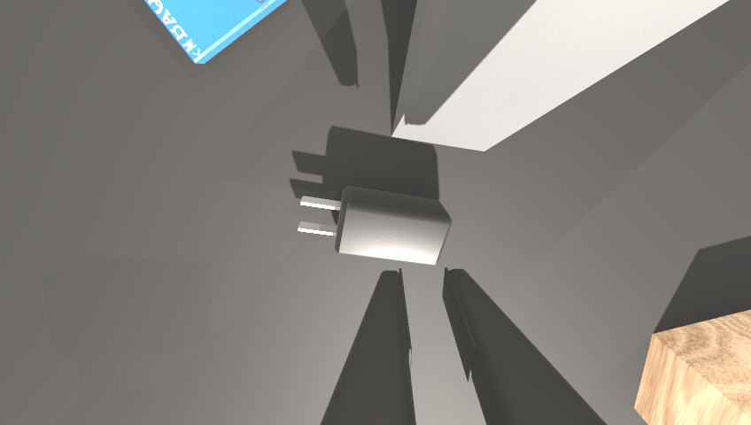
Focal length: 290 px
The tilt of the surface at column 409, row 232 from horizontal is 0°.
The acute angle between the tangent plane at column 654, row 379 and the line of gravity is 0°.
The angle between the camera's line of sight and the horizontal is 64°.
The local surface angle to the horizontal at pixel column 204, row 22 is 0°.
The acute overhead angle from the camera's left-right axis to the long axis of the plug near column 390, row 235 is 12°.
